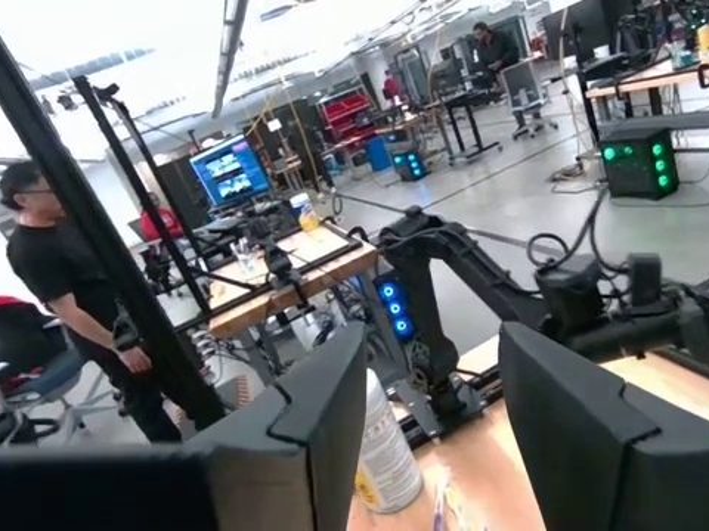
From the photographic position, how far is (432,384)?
0.877 meters

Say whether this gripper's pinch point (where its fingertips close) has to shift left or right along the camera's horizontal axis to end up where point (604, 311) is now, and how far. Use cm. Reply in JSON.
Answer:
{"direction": "right", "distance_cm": 27.6}

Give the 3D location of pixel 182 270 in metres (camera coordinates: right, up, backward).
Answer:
(-0.729, -0.022, -2.108)

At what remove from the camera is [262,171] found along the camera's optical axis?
3385 mm

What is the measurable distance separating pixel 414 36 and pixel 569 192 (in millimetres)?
2862

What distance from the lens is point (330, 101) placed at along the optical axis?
5856mm

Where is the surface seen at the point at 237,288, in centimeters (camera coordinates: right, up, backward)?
(-54.2, -10.6, -228.7)

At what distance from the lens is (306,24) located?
5461 mm

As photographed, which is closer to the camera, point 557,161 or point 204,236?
point 204,236

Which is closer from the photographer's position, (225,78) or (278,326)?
(278,326)

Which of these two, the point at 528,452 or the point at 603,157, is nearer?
the point at 528,452

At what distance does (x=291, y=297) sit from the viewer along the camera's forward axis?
2.041 m

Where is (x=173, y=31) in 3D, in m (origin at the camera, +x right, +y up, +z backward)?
(-1.824, 2.375, -4.977)

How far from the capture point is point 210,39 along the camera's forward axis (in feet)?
17.466

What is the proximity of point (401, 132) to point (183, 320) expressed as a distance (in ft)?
15.618

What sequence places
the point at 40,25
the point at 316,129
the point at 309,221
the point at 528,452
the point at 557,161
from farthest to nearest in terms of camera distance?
the point at 316,129
the point at 557,161
the point at 40,25
the point at 309,221
the point at 528,452

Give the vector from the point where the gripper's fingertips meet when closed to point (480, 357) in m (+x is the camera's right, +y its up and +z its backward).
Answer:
(0.258, -0.185, -0.924)

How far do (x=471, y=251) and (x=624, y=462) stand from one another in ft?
2.038

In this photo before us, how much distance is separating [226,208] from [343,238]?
1362 millimetres

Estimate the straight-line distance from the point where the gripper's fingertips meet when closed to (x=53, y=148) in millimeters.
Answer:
691

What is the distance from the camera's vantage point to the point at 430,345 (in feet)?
2.757

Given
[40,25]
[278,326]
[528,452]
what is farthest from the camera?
[40,25]

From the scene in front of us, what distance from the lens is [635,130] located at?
3.382 m

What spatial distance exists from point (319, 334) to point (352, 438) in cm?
299.6

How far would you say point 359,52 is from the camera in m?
5.696

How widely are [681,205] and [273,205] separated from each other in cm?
278.1

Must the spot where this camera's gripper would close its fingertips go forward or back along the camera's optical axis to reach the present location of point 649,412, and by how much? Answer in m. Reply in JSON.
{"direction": "back", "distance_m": 0.045}
